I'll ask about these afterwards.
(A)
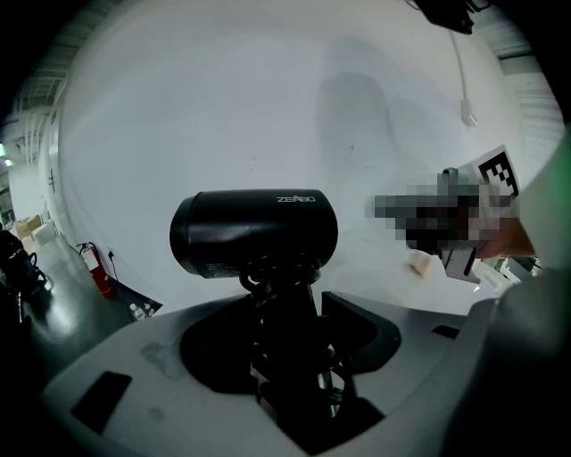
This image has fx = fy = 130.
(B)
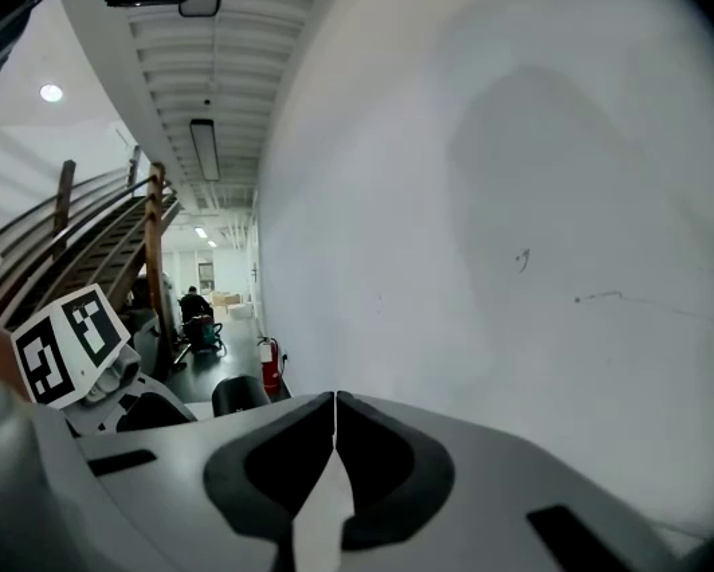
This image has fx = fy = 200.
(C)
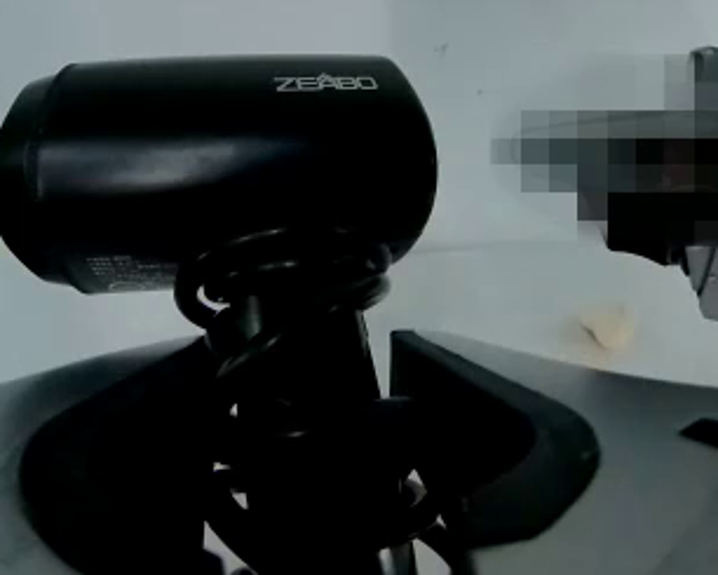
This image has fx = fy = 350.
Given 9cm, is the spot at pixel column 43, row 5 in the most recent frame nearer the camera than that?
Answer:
no
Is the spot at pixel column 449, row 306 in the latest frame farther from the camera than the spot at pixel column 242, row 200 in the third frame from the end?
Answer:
yes
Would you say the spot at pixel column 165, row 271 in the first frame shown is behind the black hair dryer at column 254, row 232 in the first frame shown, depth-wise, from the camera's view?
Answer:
yes
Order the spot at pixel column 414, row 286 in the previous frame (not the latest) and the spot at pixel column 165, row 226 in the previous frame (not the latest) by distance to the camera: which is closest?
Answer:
the spot at pixel column 414, row 286 in the previous frame (not the latest)
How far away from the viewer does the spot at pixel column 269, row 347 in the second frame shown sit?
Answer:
138.8cm
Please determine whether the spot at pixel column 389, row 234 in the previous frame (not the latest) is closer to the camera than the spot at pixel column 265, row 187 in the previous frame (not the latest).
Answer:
yes
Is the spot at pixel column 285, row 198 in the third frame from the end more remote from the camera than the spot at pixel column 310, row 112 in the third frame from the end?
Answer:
no
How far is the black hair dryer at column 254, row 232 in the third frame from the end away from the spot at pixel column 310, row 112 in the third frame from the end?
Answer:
33.7cm
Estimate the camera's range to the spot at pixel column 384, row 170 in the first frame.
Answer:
30.3cm
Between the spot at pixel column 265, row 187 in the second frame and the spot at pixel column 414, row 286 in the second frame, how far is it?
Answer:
190.4cm
